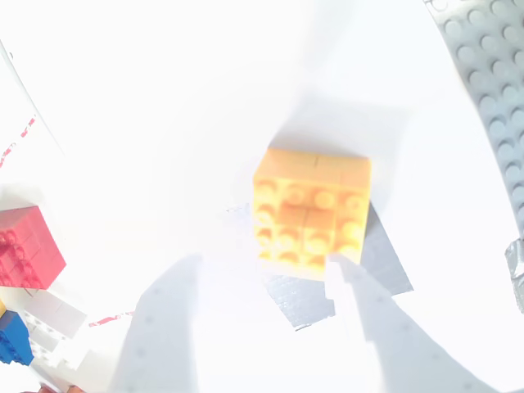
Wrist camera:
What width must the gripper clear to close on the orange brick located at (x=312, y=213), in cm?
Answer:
3.2cm
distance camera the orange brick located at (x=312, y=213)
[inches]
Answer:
4.8in
